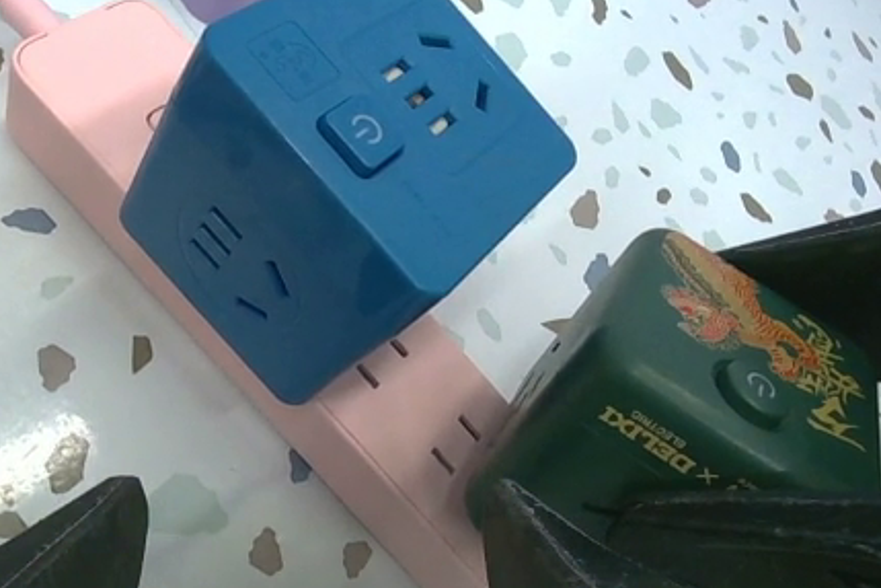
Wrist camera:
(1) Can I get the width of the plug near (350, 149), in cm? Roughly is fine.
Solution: About 8 centimetres, judging by the image.
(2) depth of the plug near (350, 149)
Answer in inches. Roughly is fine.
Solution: 5 inches from the camera.
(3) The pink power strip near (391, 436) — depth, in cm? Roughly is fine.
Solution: Its depth is about 19 centimetres.
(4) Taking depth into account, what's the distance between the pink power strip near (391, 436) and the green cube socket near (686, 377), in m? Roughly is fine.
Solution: About 0.07 metres, straight-line.
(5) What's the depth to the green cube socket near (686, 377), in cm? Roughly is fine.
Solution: Close to 13 centimetres.
